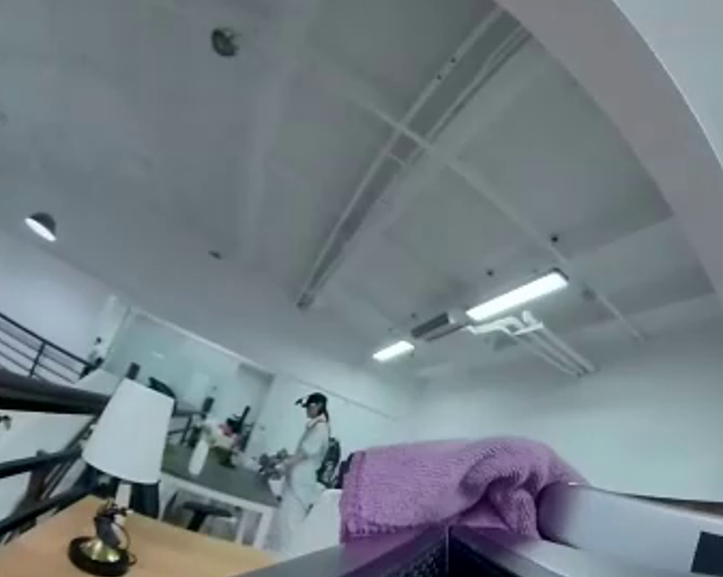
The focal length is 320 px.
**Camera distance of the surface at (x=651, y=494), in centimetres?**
Approx. 174.7 centimetres.

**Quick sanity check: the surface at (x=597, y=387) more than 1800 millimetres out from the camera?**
Yes.

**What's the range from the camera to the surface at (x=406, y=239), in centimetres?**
Approx. 380.0 centimetres.

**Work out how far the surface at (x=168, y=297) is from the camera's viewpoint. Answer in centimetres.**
Approx. 571.0 centimetres.

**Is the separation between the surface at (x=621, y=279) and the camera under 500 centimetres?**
Yes.

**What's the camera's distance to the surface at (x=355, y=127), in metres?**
Approx. 2.971 metres.

